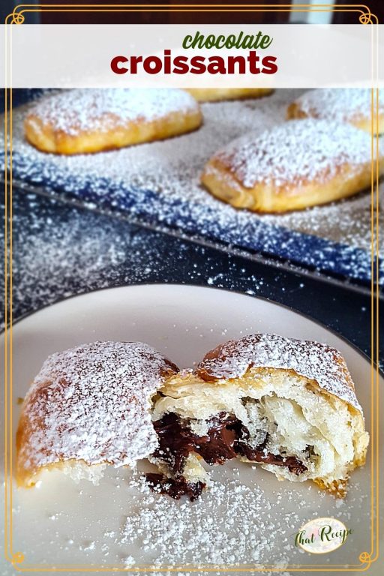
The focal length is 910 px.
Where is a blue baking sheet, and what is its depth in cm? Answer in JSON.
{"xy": [193, 214], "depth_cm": 47.1}
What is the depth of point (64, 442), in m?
0.31
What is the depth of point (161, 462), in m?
0.32
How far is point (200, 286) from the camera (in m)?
0.34
